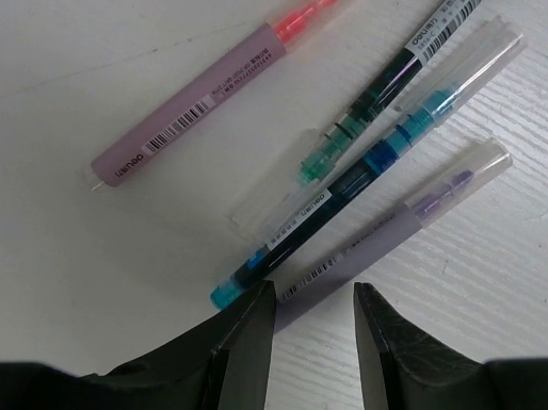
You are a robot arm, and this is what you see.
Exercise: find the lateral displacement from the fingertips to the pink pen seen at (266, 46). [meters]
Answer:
Left by 0.015 meters
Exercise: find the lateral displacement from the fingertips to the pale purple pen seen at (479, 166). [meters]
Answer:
Right by 0.062 meters
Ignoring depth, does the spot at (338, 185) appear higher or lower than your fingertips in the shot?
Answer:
Higher
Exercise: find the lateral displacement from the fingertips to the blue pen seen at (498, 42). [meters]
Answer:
Right by 0.066 meters
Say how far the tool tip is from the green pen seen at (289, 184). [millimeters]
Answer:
39 millimeters
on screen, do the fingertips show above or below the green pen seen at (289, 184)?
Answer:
Below
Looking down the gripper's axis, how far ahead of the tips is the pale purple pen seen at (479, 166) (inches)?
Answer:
1.5 inches
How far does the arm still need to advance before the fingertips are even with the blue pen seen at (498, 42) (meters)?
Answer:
0.065 meters
